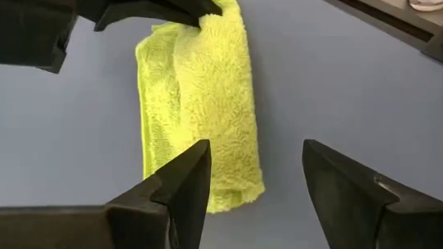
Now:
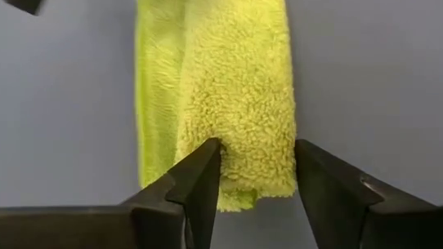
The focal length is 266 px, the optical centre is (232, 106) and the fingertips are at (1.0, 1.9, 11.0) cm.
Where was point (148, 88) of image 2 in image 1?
[149, 126]
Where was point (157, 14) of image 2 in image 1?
[151, 65]
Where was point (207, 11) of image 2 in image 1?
[188, 56]
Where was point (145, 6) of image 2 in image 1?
[142, 59]
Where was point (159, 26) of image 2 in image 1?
[154, 75]
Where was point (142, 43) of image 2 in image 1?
[142, 89]
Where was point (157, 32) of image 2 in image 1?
[153, 80]
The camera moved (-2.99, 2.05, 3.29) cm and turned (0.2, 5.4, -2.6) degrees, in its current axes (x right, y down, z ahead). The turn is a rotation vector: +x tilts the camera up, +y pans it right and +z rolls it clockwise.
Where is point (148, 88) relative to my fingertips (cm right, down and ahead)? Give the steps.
Same point in image 1: (149, 126)
Lens distortion: small
With the camera's turn undone = (149, 126) rotated by (-0.2, -5.4, 2.6) degrees = (120, 123)
Parallax in y = 123 − 88 = 35 px
Pixels from centre = 123 − 106 = 17 px
Depth = (focal length × move down − pixels from centre × move ahead) ÷ parallax = (266 × 2.05 − 17 × 3.29) ÷ 35 = (545.3 − 55.93) ÷ 35 = 489.37 ÷ 35 = 14.0 cm
Right of the camera = (x − centre x) × depth ÷ focal length = (148 − 232) × 14.0 ÷ 266 = -4.4 cm
Down from the camera = (y − centre y) × depth ÷ focal length = (88 − 106) × 14.0 ÷ 266 = -0.9 cm
From the fingertips = (right, down, depth) − fingertips = (-4.4, -0.9, 14.0) − (1.0, 1.9, 11.0) = (-5.4, -2.8, 3.0) cm
Between the fingers? no
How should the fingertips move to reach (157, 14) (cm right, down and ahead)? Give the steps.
Same point in image 1: (151, 65)
Lens distortion: small
With the camera's turn undone = (151, 65) rotated by (-0.2, -5.4, 2.6) degrees = (125, 60)
Parallax in y = 60 − 14 = 46 px
Pixels from centre = 60 − 106 = -46 px
Depth = (focal length × move down − pixels from centre × move ahead) ÷ parallax = (266 × 2.05 − (-46) × 3.29) ÷ 46 = (545.3 − (-151.34)) ÷ 46 = 696.64 ÷ 46 = 15.1 cm
Right of the camera = (x − centre x) × depth ÷ focal length = (157 − 232) × 15.1 ÷ 266 = -4.3 cm
Down from the camera = (y − centre y) × depth ÷ focal length = (14 − 106) × 15.1 ÷ 266 = -5.2 cm
From the fingertips = (right, down, depth) − fingertips = (-4.3, -5.2, 15.1) − (1.0, 1.9, 11.0) = (-5.3, -7.1, 4.1) cm
Between the fingers? no
